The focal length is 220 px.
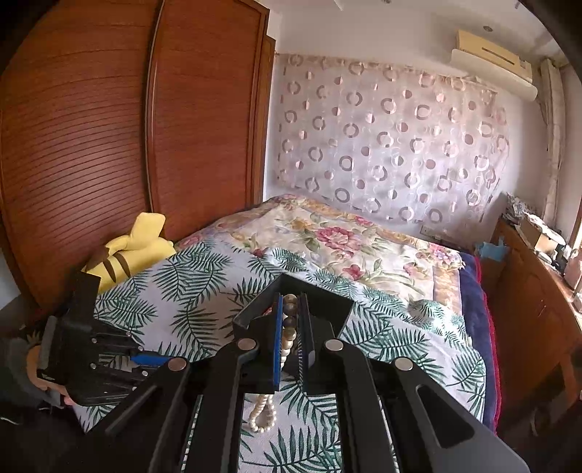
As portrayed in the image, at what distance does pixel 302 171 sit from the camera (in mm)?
2225

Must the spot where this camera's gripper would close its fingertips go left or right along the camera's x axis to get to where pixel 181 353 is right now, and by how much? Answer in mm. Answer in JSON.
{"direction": "left", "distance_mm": 157}

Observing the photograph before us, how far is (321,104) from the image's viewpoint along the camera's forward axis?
183.0 cm

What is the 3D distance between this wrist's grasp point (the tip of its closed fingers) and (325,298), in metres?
0.216

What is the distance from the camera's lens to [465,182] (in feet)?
4.787

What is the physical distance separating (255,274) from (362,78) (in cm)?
204.2

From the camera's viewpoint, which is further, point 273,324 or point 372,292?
point 372,292

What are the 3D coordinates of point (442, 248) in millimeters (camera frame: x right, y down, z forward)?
(971, 19, 1196)

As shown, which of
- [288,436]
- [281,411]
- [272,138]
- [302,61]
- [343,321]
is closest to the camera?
[288,436]

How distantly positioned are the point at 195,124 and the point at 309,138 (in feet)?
4.593

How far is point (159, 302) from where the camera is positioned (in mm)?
346

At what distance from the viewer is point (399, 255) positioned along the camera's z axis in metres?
1.112

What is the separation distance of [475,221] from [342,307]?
2029mm

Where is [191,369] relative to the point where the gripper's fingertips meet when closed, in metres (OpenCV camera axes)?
(-0.037, 0.009, -0.062)

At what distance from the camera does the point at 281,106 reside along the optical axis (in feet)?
6.594

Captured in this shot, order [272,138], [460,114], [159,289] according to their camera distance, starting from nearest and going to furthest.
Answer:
1. [159,289]
2. [460,114]
3. [272,138]

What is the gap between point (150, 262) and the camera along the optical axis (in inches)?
24.97

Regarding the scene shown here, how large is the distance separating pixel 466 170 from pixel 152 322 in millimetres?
2220

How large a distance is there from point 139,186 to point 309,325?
999 mm

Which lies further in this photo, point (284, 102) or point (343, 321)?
point (284, 102)

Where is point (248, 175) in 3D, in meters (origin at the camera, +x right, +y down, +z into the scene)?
(-0.272, -0.460, 1.406)

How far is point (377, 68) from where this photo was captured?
4.667ft

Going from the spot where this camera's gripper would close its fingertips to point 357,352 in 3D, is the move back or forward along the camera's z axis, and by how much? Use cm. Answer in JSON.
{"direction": "back", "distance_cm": 5.3}

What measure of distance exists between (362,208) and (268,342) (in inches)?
85.16

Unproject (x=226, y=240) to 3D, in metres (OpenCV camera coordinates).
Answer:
(-0.284, -0.022, 0.967)

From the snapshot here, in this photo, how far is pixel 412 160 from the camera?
166.4 cm

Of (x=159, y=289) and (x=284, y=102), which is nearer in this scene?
(x=159, y=289)
